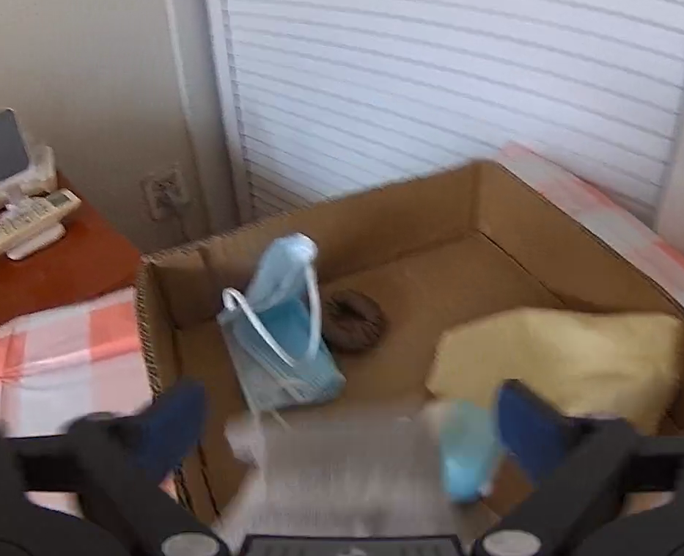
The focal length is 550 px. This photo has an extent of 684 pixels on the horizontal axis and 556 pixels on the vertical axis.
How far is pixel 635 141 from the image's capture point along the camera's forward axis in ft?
1.442

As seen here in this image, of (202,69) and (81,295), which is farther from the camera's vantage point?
(202,69)

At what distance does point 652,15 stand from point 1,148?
659mm

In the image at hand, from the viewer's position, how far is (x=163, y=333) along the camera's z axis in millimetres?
301

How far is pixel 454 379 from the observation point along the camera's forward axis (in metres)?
0.289

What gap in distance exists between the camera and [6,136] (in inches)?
20.11

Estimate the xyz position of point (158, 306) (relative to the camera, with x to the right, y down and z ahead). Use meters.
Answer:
(-0.108, 0.017, 0.310)

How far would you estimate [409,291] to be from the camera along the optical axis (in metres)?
0.364

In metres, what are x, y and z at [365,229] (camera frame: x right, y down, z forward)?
(0.016, -0.033, 0.366)

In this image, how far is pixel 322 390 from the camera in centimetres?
28.9

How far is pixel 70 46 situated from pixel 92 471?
83.1cm

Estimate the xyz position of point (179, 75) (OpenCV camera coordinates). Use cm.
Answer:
(-28.3, -34.7, 87.3)

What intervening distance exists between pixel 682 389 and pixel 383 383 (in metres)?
0.167

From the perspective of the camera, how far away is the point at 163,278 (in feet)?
1.049

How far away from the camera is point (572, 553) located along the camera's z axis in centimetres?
5.7

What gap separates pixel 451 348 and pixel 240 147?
0.764 m

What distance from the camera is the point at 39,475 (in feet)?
0.266

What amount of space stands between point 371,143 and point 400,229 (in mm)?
365

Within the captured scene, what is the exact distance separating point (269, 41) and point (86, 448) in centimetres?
77.9

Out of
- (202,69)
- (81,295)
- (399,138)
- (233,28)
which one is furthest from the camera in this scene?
(202,69)

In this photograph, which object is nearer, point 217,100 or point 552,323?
point 552,323

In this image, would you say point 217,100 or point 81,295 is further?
point 217,100

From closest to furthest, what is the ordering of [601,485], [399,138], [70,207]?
[601,485]
[70,207]
[399,138]
